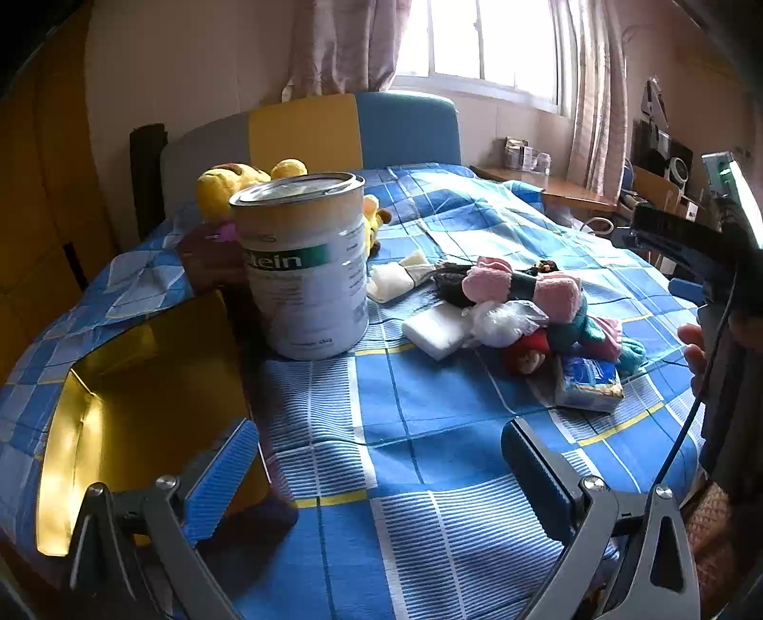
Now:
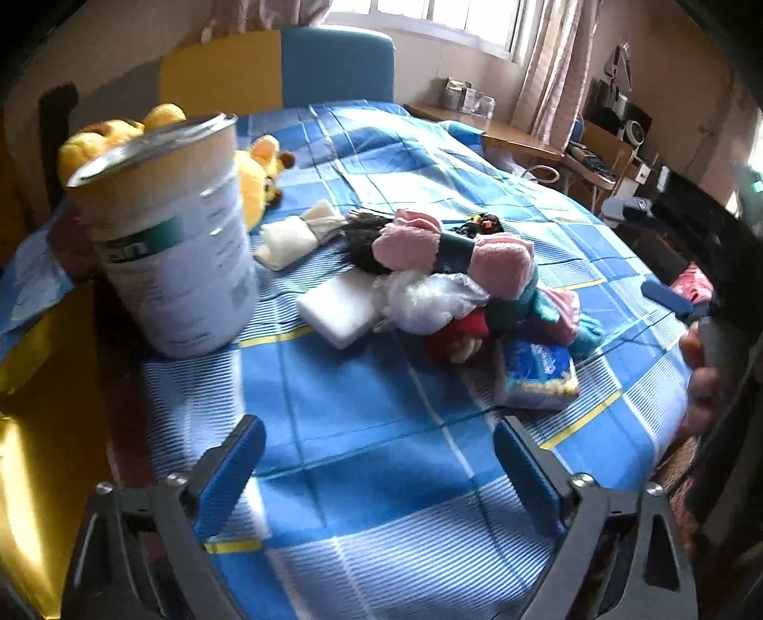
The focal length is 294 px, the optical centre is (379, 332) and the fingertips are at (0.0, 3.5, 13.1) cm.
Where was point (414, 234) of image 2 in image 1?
[493, 273]
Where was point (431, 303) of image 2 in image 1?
[506, 321]
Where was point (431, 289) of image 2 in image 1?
[506, 311]
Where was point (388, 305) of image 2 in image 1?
[474, 327]
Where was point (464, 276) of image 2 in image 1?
[530, 302]
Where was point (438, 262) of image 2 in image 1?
[511, 294]
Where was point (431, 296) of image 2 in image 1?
[507, 316]
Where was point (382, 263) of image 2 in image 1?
[468, 297]
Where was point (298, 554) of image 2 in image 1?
[398, 501]
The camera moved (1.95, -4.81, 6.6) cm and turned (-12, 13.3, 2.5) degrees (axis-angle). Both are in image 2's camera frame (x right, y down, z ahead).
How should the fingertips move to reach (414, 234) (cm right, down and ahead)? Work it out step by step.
Match in image 1: (493, 273)
Lens distortion: small
Without the rotation = (493, 273) rotated by (12, -13.3, -2.5) degrees = (420, 207)
Disparity in y = 207 − 234 = -27 px
Pixels from centre = 207 − 332 = -125 px
Depth = (focal length × move down − pixels from centre × move ahead) / disparity = (294 × (-4.81) − (-125) × 6.6) / (-27) = (-1414.14 − (-825)) / (-27) = -589.14 / (-27) = 21.8 cm
Right of the camera ≈ 2.7 cm
Down from the camera ≈ -7.6 cm
From the fingertips = (right, down, depth) − fingertips = (2.7, -7.6, 21.8) − (0.0, 3.5, 13.1) = (2.7, -11.1, 8.7) cm
Between the fingers? no
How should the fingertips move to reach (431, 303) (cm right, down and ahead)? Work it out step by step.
Match in image 1: (506, 321)
Lens distortion: small
Without the rotation = (506, 321) rotated by (12, -13.3, -2.5) degrees = (432, 257)
Disparity in y = 257 − 303 = -46 px
Pixels from centre = 257 − 332 = -75 px
Depth = (focal length × move down − pixels from centre × move ahead) / disparity = (294 × (-4.81) − (-75) × 6.6) / (-46) = (-1414.14 − (-495)) / (-46) = -919.14 / (-46) = 20.0 cm
Right of the camera = (x − centre x) × depth / focal length = (431 − 379) × 20.0 / 294 = 3.5 cm
Down from the camera = (y − centre y) × depth / focal length = (303 − 332) × 20.0 / 294 = -2.0 cm
From the fingertips = (right, down, depth) − fingertips = (3.5, -2.0, 20.0) − (0.0, 3.5, 13.1) = (3.5, -5.5, 6.9) cm
Between the fingers? no
